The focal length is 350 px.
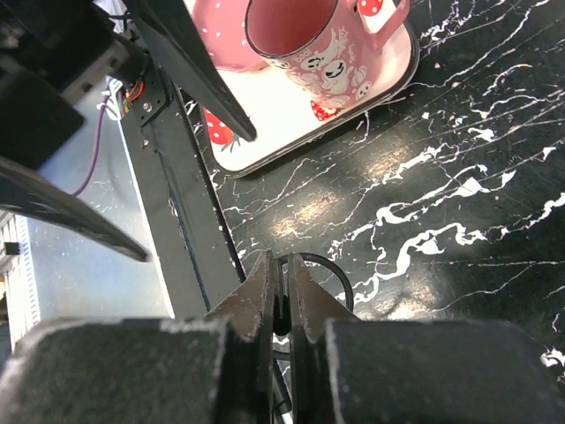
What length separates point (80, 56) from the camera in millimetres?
178

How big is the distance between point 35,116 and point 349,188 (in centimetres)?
27.0

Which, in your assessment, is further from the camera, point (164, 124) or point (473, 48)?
point (164, 124)

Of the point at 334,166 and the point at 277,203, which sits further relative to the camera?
the point at 277,203

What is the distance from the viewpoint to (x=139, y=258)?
175mm

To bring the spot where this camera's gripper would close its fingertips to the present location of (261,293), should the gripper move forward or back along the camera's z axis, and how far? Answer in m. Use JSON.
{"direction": "back", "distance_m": 0.050}

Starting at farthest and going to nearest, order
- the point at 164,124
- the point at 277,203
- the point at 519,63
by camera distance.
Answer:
the point at 164,124 > the point at 277,203 > the point at 519,63

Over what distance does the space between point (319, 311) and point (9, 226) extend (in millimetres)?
910

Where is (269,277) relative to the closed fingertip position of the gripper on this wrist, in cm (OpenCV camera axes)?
(-0.4, 0.1, -3.6)

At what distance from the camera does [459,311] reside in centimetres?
29.5

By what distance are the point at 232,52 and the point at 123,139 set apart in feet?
0.814

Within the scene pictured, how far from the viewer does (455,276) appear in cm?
30.0

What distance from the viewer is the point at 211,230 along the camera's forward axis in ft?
1.468

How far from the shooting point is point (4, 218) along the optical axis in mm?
767

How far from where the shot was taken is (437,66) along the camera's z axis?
32.7 centimetres

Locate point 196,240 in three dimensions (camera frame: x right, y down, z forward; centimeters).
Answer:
(-11.8, 3.3, 45.8)

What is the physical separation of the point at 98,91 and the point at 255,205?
1.388ft

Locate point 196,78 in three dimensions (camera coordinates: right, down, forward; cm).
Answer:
(-4.3, -6.6, 16.5)

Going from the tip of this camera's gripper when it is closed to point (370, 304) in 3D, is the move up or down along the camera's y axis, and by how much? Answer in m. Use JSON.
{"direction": "down", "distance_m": 0.066}

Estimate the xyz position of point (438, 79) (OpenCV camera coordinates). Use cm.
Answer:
(14.4, -12.9, 32.5)

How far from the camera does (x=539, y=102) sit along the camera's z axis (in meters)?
0.282

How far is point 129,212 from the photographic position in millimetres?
538

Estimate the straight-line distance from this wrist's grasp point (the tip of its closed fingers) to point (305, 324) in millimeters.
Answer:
74

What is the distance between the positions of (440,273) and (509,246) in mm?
59

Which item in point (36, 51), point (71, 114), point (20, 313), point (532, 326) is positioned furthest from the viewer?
point (20, 313)

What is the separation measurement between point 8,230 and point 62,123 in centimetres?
76.6

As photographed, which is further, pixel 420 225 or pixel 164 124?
pixel 164 124
